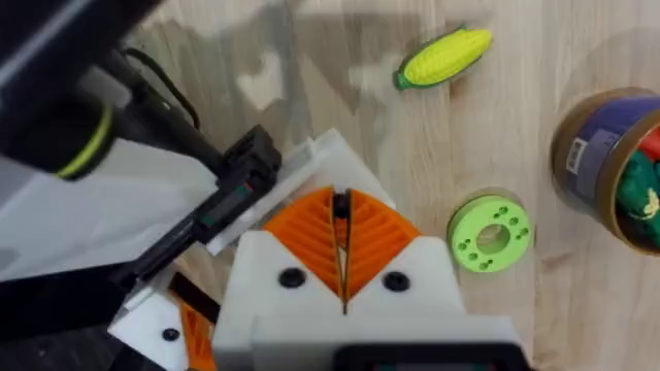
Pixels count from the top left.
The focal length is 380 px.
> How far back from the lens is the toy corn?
Depth: 12.8 in.
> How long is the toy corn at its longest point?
around 3.6 in
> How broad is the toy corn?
Looks like 1.5 in.
